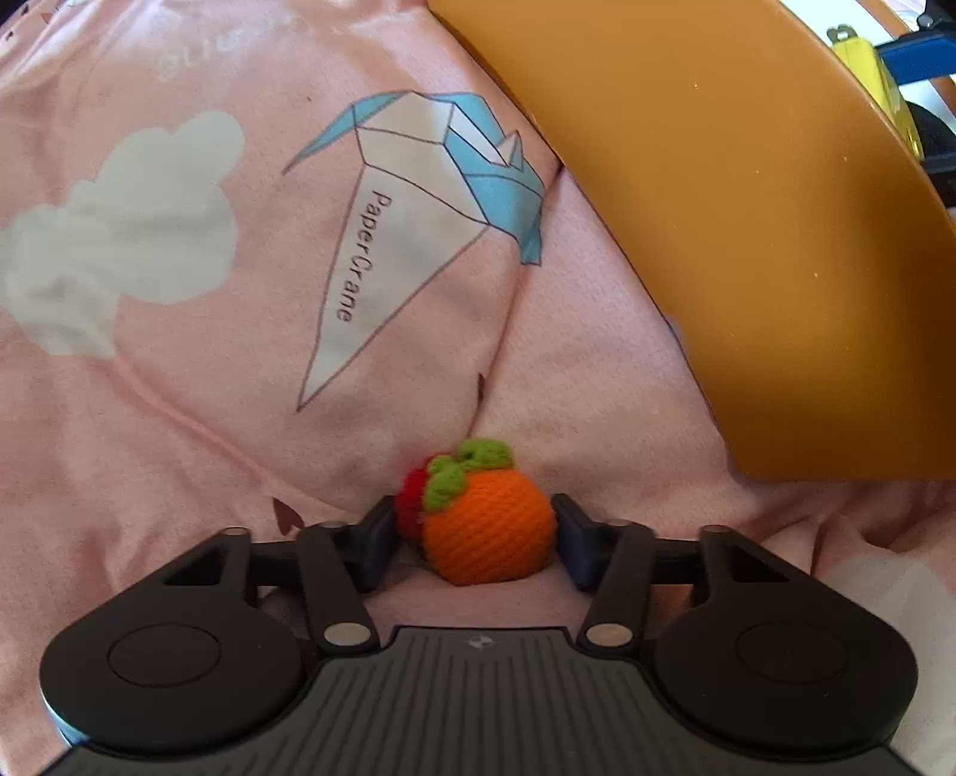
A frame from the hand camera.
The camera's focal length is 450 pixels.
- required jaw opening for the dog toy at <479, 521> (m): 0.039
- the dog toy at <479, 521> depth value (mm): 122
